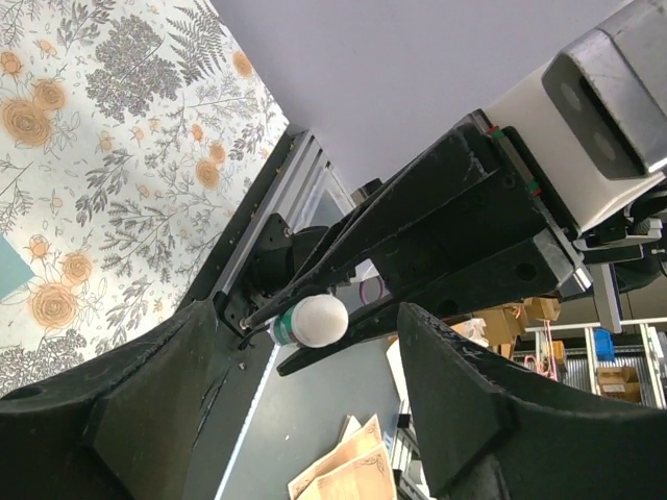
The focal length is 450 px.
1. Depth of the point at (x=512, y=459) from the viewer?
The point at (x=512, y=459) sits about 6.5 centimeters away.
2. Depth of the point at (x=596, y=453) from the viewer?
The point at (x=596, y=453) sits about 5.0 centimeters away.
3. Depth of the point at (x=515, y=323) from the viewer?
The point at (x=515, y=323) sits about 333.0 centimeters away.
